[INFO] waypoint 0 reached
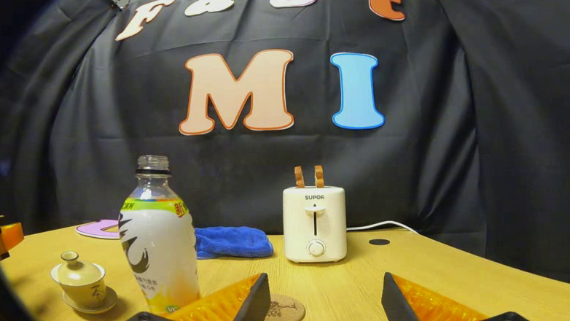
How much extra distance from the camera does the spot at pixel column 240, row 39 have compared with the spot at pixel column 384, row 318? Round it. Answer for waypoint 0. roughly 53 cm
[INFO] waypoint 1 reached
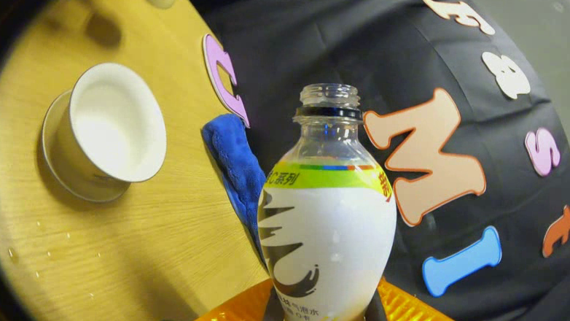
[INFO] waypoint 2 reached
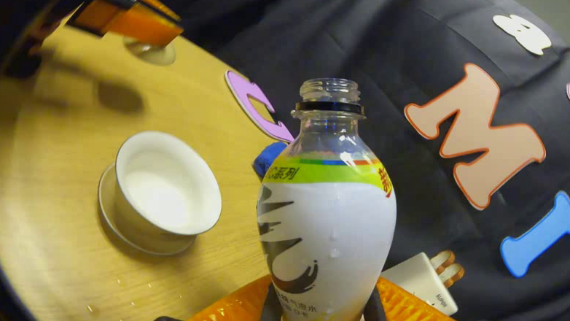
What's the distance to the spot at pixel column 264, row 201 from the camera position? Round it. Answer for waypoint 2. roughly 9 cm
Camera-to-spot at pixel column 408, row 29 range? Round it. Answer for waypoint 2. roughly 62 cm
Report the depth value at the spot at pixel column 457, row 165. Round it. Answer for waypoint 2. roughly 49 cm
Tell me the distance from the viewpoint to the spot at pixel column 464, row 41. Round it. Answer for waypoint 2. roughly 50 cm
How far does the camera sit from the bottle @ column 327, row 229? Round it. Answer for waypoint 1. roughly 7 cm
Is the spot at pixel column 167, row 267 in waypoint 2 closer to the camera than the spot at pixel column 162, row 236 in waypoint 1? yes
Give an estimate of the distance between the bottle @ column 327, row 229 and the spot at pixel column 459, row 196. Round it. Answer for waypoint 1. roughly 67 cm
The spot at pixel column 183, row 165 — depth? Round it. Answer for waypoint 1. roughly 36 cm
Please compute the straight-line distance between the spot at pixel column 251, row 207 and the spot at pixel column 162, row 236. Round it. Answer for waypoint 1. roughly 23 cm
